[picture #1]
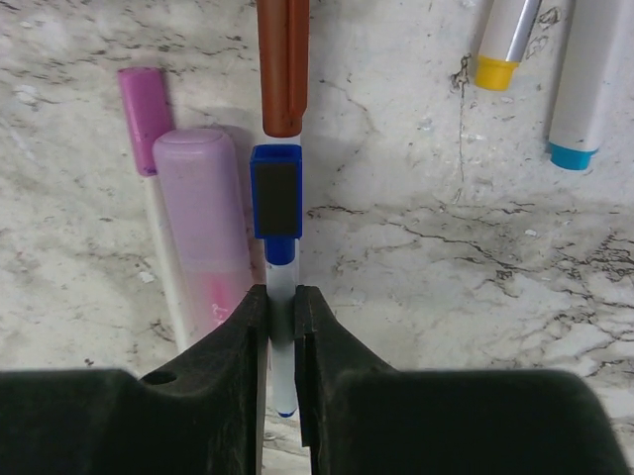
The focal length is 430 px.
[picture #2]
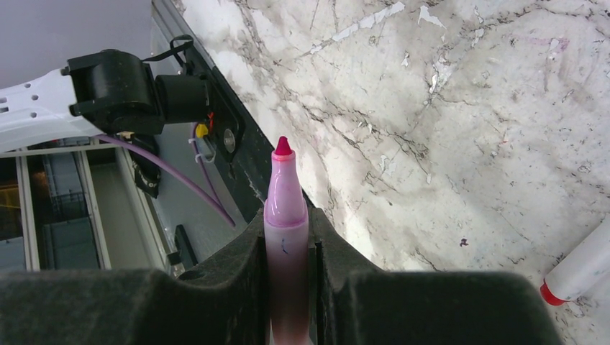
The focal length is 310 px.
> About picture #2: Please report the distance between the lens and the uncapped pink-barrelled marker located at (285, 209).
0.098 m.
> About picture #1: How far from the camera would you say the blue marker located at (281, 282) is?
0.129 m.
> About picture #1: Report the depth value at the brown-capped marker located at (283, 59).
0.104 m.
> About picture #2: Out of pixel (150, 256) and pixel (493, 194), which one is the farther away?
Pixel (150, 256).
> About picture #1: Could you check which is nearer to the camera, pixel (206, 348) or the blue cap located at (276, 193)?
Pixel (206, 348).
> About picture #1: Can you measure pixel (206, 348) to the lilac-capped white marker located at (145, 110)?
0.075 m.
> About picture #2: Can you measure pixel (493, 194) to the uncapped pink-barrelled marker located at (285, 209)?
0.123 m.
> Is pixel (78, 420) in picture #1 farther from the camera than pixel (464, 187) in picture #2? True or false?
False.
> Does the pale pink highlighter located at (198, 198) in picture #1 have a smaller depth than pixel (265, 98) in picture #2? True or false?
True.
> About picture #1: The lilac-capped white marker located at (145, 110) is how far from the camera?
0.124 m.
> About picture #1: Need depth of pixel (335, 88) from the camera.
0.124 m.
